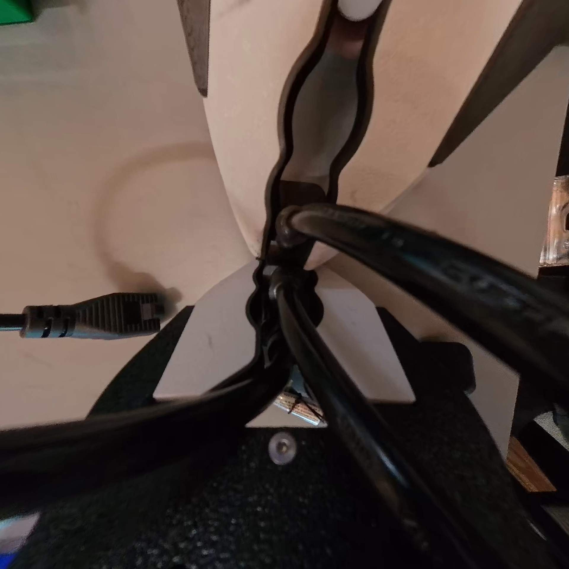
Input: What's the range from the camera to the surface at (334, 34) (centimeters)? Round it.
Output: 9 centimeters.
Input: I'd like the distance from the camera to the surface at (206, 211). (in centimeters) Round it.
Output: 16 centimeters.
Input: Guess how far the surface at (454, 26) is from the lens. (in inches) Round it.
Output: 2 inches.
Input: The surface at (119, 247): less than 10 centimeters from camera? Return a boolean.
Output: False
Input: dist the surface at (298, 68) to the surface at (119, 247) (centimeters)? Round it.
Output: 16 centimeters.
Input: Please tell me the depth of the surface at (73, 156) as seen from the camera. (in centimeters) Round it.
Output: 15 centimeters.
